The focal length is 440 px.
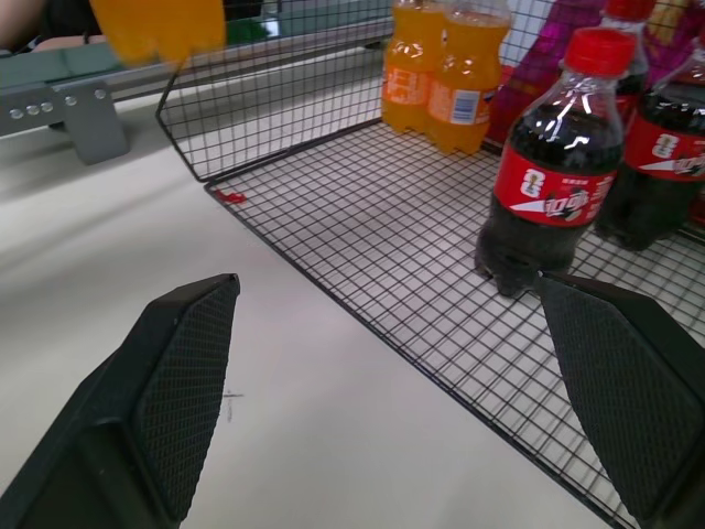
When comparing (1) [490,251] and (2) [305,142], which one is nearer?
(1) [490,251]

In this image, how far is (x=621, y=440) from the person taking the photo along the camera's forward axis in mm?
71

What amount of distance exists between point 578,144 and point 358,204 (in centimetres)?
17.8

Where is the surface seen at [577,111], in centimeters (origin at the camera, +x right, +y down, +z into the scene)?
(12.3, -8.1, 23.0)

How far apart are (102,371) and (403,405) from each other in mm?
187

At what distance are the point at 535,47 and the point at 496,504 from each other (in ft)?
1.37

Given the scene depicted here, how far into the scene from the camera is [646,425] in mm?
66

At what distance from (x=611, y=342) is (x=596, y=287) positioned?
13 millimetres

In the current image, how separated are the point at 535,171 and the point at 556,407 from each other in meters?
0.13

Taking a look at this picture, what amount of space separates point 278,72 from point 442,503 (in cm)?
47.2

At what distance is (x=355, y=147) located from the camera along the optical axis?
44.8cm

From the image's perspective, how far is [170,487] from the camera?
2.59 inches

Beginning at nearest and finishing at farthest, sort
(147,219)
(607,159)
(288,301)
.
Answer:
1. (607,159)
2. (288,301)
3. (147,219)

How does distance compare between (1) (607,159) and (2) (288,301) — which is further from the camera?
(2) (288,301)

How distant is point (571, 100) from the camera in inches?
9.08

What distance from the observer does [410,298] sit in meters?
0.29

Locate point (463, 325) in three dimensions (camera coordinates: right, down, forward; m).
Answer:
(0.073, 0.039, 0.275)

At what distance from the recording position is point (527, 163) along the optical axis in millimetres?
247

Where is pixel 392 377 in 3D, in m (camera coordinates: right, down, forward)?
(0.025, 0.063, 0.242)

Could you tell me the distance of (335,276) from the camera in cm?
30.1

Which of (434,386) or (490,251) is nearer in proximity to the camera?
(434,386)

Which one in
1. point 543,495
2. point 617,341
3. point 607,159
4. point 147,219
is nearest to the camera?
point 617,341

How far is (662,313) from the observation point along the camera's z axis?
72 millimetres
